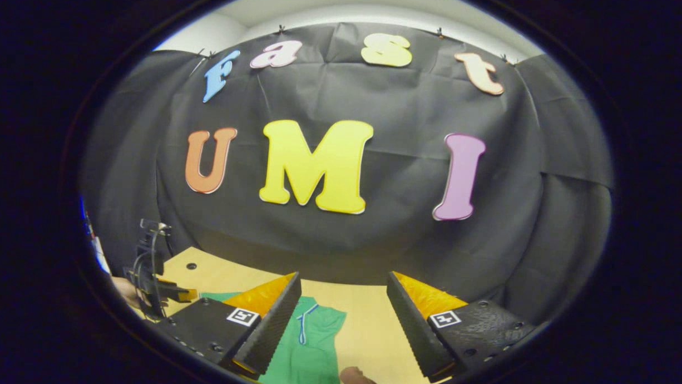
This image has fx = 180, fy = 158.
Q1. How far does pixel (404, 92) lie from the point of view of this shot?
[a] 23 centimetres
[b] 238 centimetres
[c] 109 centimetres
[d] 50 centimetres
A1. [d]

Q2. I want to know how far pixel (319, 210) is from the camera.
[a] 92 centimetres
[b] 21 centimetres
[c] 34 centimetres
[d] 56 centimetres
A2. [d]

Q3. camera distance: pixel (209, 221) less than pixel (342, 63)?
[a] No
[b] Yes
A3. [a]

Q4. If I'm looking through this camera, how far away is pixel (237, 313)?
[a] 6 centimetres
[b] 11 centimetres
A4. [a]

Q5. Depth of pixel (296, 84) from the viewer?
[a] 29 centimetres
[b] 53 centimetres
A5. [b]

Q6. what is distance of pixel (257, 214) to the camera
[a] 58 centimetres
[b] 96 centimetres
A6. [a]

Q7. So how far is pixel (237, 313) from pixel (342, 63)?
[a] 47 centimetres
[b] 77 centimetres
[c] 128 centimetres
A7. [b]

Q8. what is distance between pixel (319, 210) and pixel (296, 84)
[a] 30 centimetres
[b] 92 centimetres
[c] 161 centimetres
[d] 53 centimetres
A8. [d]

